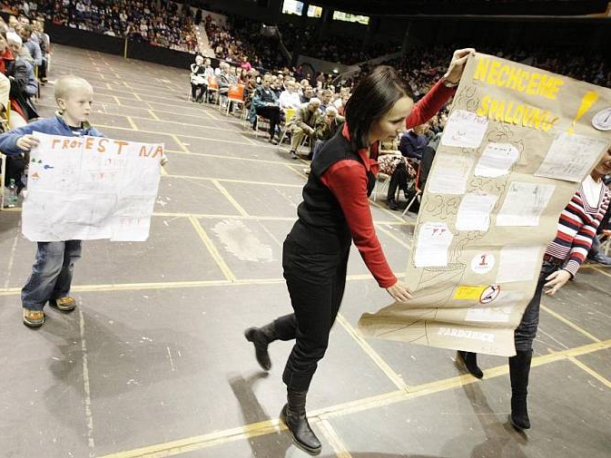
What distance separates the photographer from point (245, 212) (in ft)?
16.1

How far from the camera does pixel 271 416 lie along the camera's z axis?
2.22 metres

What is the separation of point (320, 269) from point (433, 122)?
267 inches

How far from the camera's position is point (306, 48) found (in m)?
31.3

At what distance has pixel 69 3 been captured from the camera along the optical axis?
21071 mm

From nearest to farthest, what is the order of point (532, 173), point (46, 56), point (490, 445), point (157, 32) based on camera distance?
point (532, 173) < point (490, 445) < point (46, 56) < point (157, 32)

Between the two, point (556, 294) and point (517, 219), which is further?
point (556, 294)

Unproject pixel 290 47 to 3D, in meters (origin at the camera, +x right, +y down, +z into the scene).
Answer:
(-1.20, -13.93, 31.43)

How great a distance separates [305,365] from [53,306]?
181 centimetres

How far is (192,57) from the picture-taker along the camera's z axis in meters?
22.9

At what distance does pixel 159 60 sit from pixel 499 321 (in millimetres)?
23765

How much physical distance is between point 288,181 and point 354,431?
191 inches

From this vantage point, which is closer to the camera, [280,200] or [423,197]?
[423,197]

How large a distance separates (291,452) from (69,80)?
221 cm

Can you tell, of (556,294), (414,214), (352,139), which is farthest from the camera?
(414,214)

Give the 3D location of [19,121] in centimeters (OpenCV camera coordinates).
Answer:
(-307, -116, 430)

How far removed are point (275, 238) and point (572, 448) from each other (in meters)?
2.99

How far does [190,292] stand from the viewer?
3.14 m

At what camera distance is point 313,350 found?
189 centimetres

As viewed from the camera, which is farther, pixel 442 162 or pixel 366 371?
pixel 366 371

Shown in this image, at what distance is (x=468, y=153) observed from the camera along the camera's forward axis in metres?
1.69

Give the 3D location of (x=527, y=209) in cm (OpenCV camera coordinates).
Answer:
(103, -9, 192)

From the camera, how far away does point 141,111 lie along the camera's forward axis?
8979 mm
